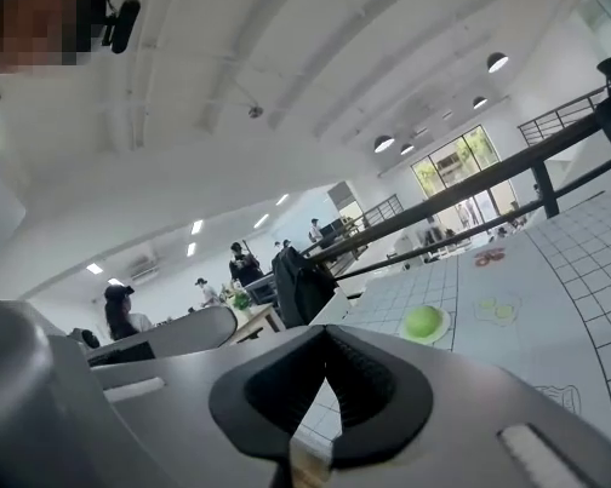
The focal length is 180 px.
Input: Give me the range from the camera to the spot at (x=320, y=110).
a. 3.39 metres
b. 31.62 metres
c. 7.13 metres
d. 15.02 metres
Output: a
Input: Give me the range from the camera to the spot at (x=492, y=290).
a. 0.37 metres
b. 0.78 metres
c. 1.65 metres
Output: a
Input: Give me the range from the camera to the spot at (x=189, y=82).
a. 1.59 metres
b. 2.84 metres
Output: a
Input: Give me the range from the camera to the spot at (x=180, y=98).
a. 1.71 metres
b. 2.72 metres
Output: a
